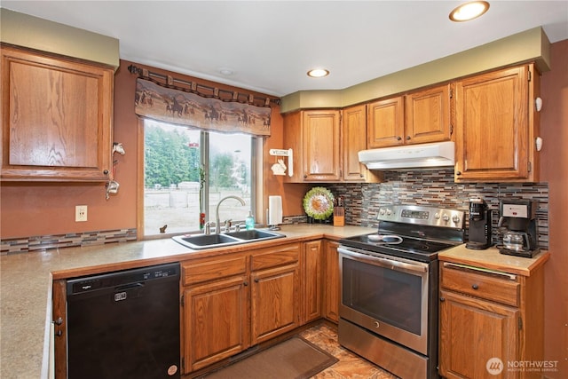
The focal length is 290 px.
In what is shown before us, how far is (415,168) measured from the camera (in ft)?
8.61

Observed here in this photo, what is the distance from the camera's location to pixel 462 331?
183cm

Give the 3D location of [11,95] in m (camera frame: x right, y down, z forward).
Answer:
(-1.52, -0.53, 1.63)

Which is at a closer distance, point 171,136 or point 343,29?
point 343,29

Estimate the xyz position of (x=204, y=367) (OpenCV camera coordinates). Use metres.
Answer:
(-0.57, 1.28, 2.08)

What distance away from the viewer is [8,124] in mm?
1621

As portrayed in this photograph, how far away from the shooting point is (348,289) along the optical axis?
2428 mm

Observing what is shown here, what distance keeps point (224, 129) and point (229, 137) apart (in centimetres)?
19

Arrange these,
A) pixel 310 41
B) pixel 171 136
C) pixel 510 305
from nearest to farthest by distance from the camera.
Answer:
pixel 510 305, pixel 310 41, pixel 171 136

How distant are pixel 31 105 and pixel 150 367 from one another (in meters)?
1.71

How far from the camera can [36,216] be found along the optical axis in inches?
76.1

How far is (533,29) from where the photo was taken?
5.94 feet

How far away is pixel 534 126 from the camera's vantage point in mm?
1896

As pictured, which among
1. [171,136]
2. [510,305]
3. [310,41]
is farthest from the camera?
[171,136]

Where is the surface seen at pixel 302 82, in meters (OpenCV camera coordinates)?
(0.18, -1.03, 2.81)

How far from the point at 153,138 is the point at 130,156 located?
0.92ft

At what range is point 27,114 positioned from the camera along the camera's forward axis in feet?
5.48

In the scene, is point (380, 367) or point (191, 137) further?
point (191, 137)

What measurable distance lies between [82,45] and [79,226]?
47.9 inches

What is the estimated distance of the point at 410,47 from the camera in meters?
2.07

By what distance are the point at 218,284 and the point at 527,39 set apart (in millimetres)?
2603

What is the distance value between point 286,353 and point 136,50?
8.54 ft

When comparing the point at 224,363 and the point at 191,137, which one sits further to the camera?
the point at 191,137
